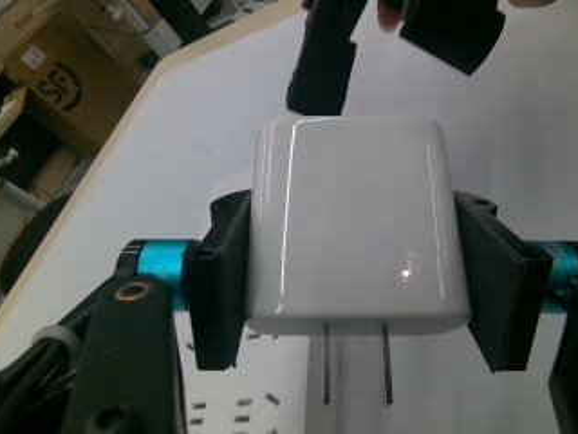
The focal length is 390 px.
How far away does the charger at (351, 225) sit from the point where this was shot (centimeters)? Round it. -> 8 centimeters
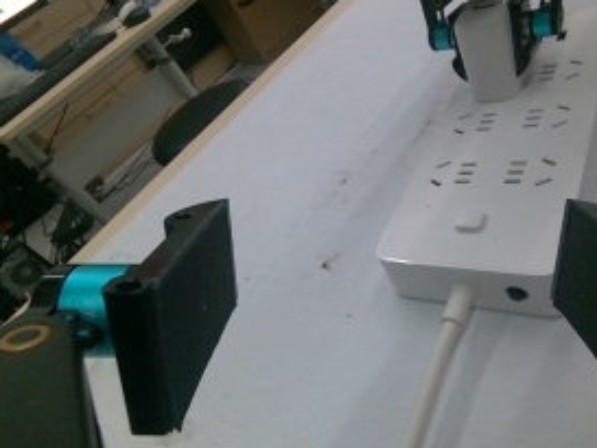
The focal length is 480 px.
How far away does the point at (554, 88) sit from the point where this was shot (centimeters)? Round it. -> 25 centimeters
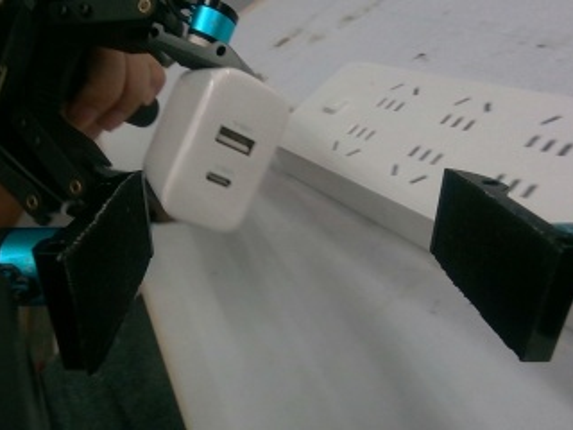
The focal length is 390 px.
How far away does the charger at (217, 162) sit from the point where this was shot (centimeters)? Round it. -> 11 centimeters
